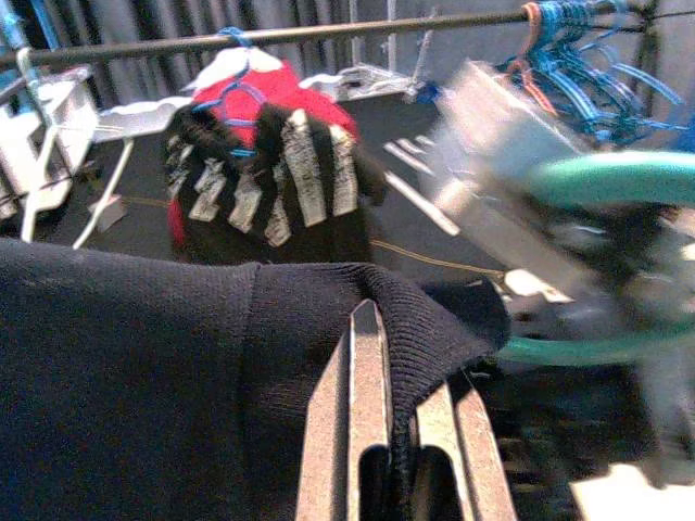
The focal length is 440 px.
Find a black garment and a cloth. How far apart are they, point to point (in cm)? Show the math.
Black garment: at (158, 380), depth ≈ 10.5 cm
Cloth: at (290, 195), depth ≈ 69.7 cm
Difference across the image ≈ 13.7 cm
Depth difference = 69.7 − 10.5 = 59.2 cm
Distance = √(difference across the image² + depth difference²) = √(13.7² + 59.2²) = 60.8 cm
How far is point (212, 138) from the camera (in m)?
0.682
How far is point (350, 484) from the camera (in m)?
0.060
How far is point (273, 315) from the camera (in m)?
0.104
